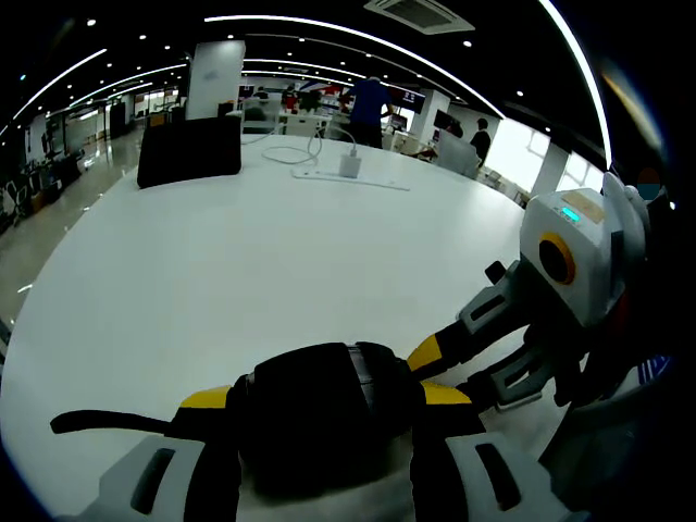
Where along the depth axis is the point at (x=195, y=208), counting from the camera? It's about 29.1 centimetres away.
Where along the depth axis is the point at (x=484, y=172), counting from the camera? It's about 424.6 centimetres away.
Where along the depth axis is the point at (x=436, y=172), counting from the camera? It's about 93.6 centimetres away.
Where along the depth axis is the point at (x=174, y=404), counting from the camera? It's about 11.1 centimetres away.
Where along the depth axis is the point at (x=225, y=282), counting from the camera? It's about 20.4 centimetres away.
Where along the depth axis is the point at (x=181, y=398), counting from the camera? It's about 11.6 centimetres away.
